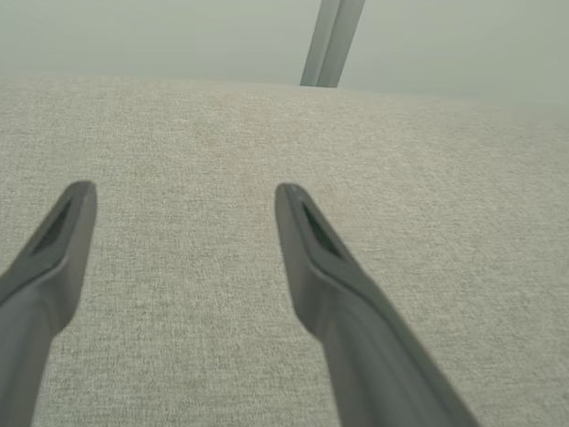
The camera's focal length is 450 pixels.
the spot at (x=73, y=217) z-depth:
84 mm.
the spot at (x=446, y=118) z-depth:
463 mm.
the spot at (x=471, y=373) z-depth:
233 mm.
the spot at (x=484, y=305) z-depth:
267 mm.
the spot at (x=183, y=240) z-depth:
243 mm.
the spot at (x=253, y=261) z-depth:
245 mm.
